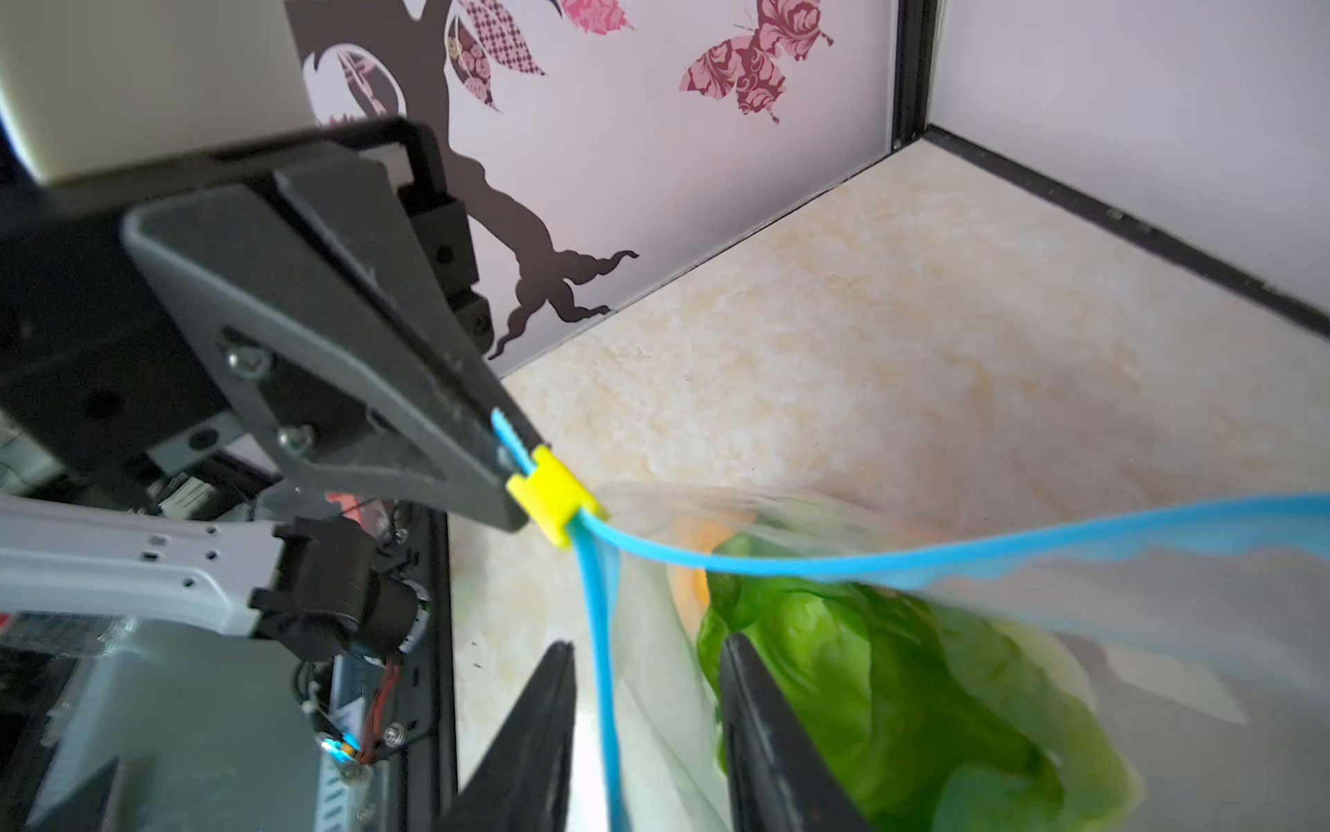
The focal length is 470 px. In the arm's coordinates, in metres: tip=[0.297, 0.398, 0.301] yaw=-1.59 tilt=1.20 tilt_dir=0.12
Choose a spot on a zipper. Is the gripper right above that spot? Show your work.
Zipper: pixel (603, 649)
Where the gripper would land: (785, 771)
Error right in the picture ≈ -0.014 m
Error up in the picture ≈ 0.007 m
Picture right, in the arm's axes = (cos(yaw), sin(yaw)) = (cos(-1.59), sin(-1.59)) = (-0.019, -1.000)
Picture up, in the arm's axes = (-sin(yaw), cos(yaw)) = (1.000, -0.019)
Move = error right * picture right + error up * picture up = -0.014 * (-0.019, -1.000) + 0.007 * (1.000, -0.019) = (0.007, 0.014) m
Target = tip + move = (0.297, 0.398) + (0.007, 0.014) = (0.304, 0.412) m
Distance to move = sqrt(0.007^2 + 0.014^2) = 0.016 m
Lined up (within 0.02 m)? 0.016 < 0.02, so yes
